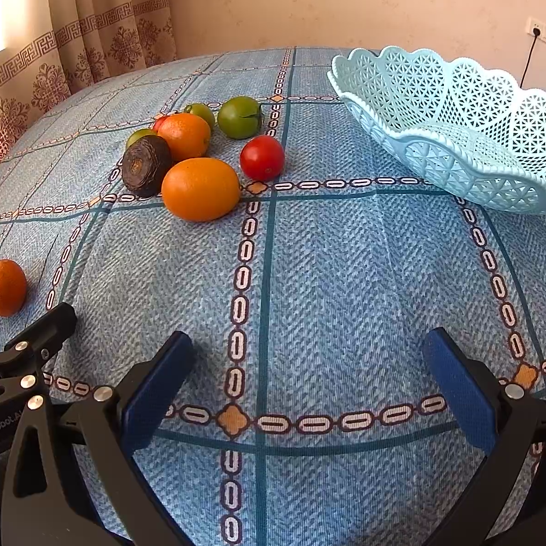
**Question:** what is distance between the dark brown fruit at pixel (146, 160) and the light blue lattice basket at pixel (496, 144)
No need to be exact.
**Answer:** Around 27 cm

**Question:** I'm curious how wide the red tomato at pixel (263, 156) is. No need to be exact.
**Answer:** Around 3 cm

